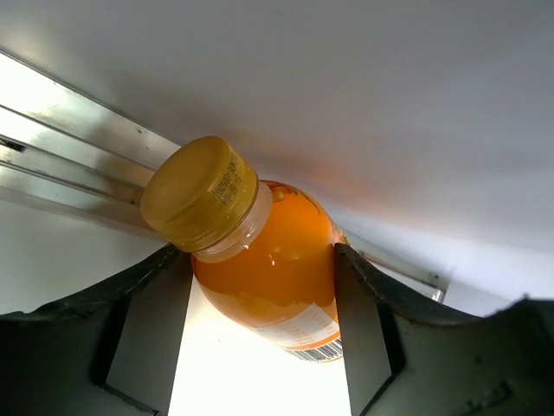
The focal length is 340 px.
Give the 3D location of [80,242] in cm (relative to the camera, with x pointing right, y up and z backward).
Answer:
(-7.3, -1.2, -12.6)

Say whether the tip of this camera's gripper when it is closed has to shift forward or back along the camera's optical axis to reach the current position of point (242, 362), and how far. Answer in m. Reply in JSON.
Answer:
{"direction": "forward", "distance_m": 0.060}

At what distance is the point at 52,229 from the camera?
0.118 m

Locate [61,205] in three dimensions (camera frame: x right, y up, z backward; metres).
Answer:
(-0.082, 0.002, -0.129)

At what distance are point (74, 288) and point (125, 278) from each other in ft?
0.169

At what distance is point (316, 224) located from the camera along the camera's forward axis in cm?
13.9

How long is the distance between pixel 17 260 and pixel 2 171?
3.3 centimetres

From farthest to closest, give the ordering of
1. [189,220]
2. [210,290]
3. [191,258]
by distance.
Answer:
[191,258] → [189,220] → [210,290]

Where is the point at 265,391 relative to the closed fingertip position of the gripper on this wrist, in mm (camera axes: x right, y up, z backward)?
(-2, -108, -84)

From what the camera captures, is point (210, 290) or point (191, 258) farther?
point (191, 258)

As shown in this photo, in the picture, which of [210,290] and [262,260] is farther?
[262,260]

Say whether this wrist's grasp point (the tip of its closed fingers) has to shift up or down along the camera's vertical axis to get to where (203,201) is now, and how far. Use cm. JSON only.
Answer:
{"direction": "up", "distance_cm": 2.0}

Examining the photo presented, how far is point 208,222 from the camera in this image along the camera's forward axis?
0.112m

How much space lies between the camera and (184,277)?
11.7 centimetres

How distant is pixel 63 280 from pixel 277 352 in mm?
153

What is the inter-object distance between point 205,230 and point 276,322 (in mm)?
45

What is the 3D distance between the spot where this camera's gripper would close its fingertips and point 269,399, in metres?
0.147

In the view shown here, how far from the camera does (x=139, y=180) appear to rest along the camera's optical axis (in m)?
0.160

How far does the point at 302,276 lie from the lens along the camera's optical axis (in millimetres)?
102

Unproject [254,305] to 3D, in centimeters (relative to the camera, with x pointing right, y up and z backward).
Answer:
(-0.8, -3.4, -12.3)

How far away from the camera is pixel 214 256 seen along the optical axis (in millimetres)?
123

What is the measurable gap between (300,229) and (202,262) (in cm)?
3.9

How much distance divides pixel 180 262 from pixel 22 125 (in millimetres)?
75

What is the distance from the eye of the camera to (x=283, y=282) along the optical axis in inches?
4.84

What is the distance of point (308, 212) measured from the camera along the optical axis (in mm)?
140

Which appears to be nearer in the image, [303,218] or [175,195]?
[175,195]

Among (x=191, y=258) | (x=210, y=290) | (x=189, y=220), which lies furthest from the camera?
(x=191, y=258)
